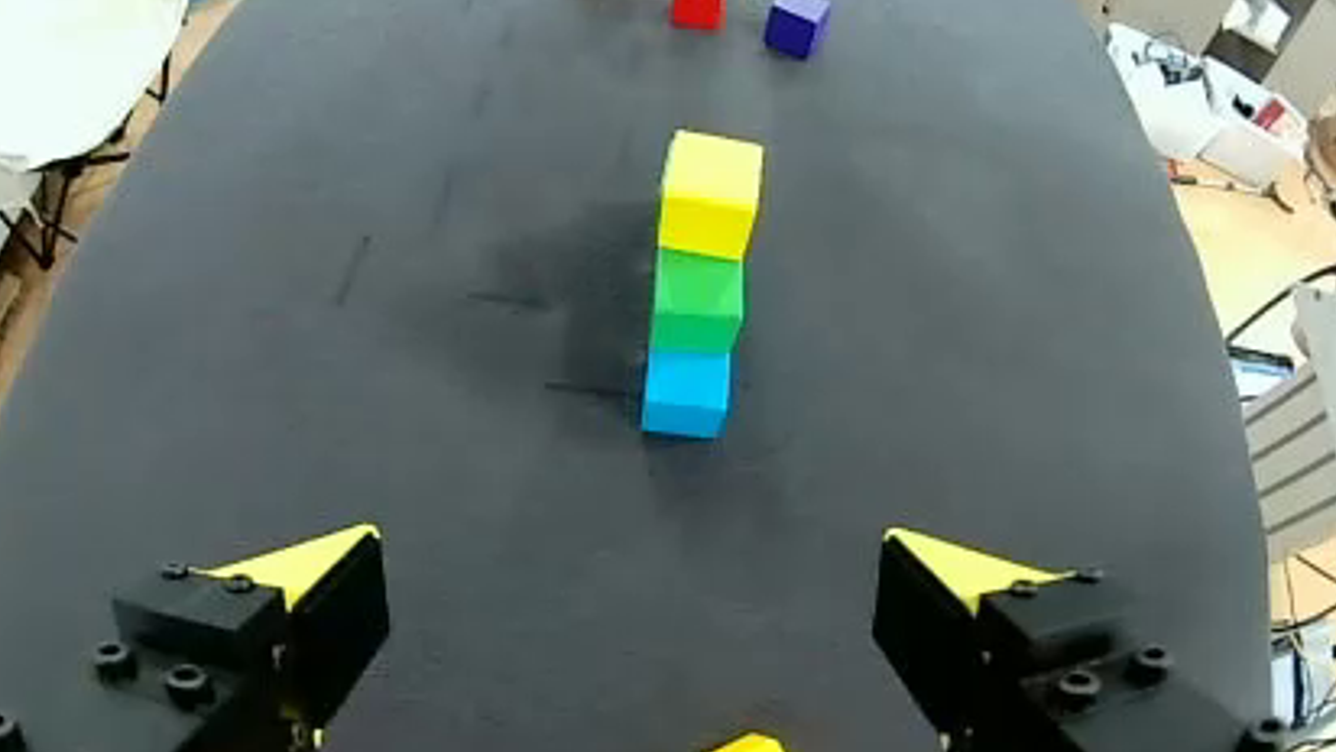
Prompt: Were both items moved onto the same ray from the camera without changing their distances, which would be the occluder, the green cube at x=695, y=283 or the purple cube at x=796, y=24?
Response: the green cube

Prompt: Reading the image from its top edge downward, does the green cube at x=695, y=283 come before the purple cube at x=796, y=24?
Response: no

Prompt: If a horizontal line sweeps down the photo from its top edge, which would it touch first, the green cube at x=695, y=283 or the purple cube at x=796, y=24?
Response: the purple cube

